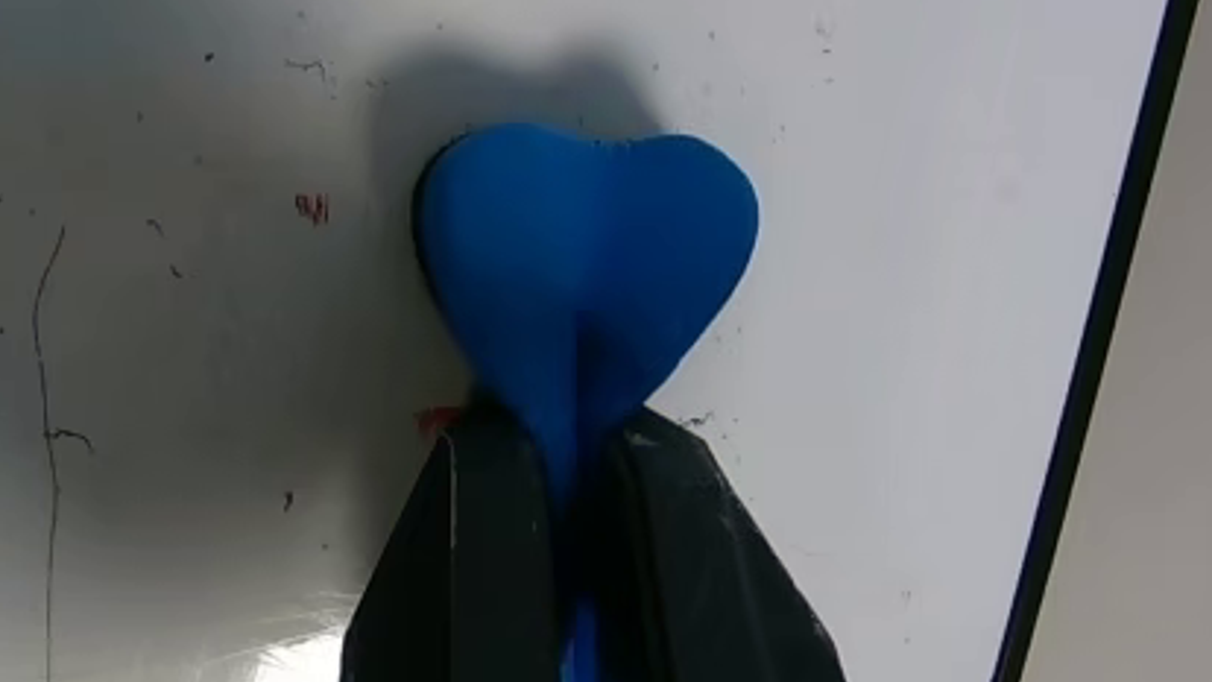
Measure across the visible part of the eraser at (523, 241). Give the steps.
Actual span ≈ 3.3 cm
Endpoints: (429, 168), (679, 362)
Span in pixels = √((679 - 429)² + (362 - 168)²) = 316 px
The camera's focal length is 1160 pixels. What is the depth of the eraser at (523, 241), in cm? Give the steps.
Distance from the camera = focal length · actual span / span in pixels = 1160 · 3.3 / 316 = 12.1 cm
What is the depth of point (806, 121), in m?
0.146
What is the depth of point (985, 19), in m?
0.151
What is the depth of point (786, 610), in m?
0.092
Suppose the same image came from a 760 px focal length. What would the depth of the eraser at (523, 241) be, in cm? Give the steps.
Distance from the camera = focal length · actual span / span in pixels = 760 · 3.3 / 316 = 7.9 cm
